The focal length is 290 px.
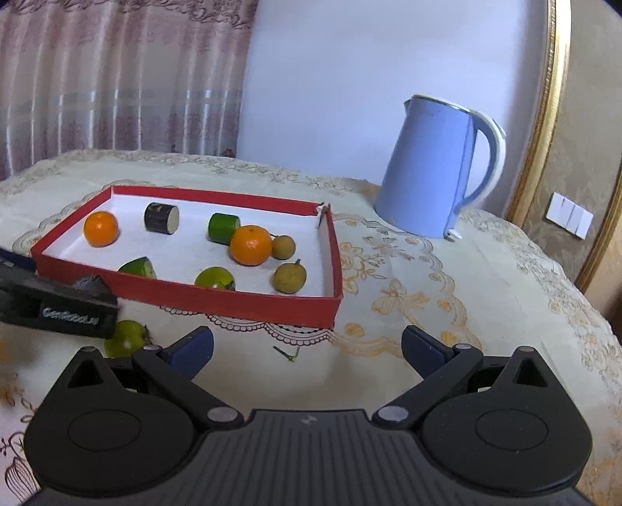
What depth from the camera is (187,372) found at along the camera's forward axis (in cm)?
9.8

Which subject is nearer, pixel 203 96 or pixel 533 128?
pixel 533 128

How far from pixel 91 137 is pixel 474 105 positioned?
133.1cm

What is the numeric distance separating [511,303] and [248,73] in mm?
1346

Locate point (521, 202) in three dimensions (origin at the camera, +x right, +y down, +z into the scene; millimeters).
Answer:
(642, -172, 697)

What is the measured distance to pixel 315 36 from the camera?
0.945 meters

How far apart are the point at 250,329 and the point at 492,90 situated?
1039 mm

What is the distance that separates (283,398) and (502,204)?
961 mm

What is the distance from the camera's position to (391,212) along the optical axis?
0.469 meters

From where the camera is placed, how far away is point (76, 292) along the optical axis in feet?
0.413

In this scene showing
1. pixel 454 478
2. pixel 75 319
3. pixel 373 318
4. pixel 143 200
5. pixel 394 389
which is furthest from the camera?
pixel 143 200

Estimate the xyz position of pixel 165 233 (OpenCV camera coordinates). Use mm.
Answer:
(-166, -30, 306)

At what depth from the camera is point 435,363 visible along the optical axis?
97mm

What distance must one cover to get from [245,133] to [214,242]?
44.86 inches

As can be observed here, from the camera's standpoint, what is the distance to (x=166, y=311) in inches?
8.65

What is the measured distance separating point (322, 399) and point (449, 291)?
0.219 meters

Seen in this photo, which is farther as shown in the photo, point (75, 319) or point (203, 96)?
point (203, 96)

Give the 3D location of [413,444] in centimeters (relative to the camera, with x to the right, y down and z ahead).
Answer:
(2.0, 3.6, 4.5)

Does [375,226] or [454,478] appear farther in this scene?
[375,226]

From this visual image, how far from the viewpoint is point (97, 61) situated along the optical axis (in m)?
0.593

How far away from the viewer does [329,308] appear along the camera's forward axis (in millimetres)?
224

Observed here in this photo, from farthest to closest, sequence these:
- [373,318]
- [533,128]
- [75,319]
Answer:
[533,128] > [373,318] > [75,319]

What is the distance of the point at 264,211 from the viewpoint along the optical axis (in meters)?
0.373
